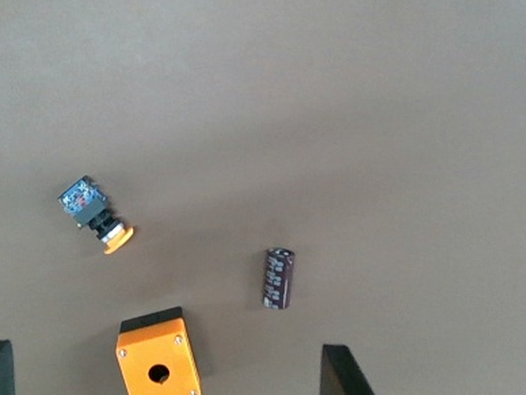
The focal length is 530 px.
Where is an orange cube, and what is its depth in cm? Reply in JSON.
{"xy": [159, 361], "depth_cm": 54.2}
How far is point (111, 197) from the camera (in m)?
0.574
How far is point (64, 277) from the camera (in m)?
0.583
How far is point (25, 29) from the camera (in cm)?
54.0
